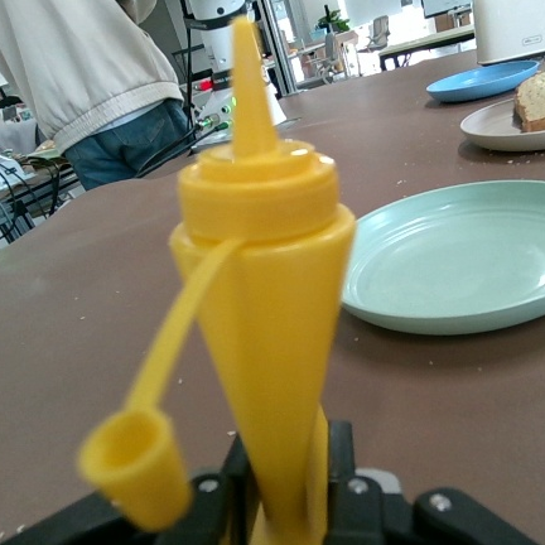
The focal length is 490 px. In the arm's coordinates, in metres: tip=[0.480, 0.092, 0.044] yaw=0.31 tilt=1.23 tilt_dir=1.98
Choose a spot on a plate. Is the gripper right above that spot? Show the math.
Plate: pixel (483, 256)
Going straight down, the gripper lands at: (339, 543)
Gap right in the image ≈ 0.110 m
Gap up in the image ≈ 0.190 m
Image right, in the arm's axes = (cos(yaw), sin(yaw)) = (cos(0.31), sin(0.31)) = (0.952, 0.305)
Image up, in the arm's axes = (-sin(yaw), cos(yaw)) = (-0.305, 0.952)
Move = gap right × image right + gap up × image up = 0.110 × (0.952, 0.305) + 0.190 × (-0.305, 0.952) = (0.047, 0.214) m
New position = tip + move = (0.480, 0.092) + (0.047, 0.214) = (0.527, 0.306) m
Length of the move = √(0.047² + 0.214²) = 0.219 m
Lined up (within 0.02 m)? 0.219 ≥ 0.02, so no
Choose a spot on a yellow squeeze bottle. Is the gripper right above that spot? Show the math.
Yellow squeeze bottle: pixel (261, 193)
Going straight down, the gripper lands at: (339, 543)
Gap right in the image ≈ 0.026 m (measured in the arm's xy plane; from this camera angle, the point appears left of the landing spot)
Gap up in the image ≈ -0.041 m (measured in the arm's xy plane; from this camera angle, the point appears above the landing spot)
Image right, in the arm's axes = (cos(yaw), sin(yaw)) = (cos(0.31), sin(0.31)) = (0.952, 0.305)
Image up, in the arm's axes = (-sin(yaw), cos(yaw)) = (-0.305, 0.952)
Move = gap right × image right + gap up × image up = 0.026 × (0.952, 0.305) + (-0.041) × (-0.305, 0.952) = (0.037, -0.031) m
New position = tip + move = (0.480, 0.092) + (0.037, -0.031) = (0.517, 0.061) m
Length of the move = √(0.037² + (-0.031)²) = 0.048 m
Lined up (within 0.02 m)? 0.048 ≥ 0.02, so no
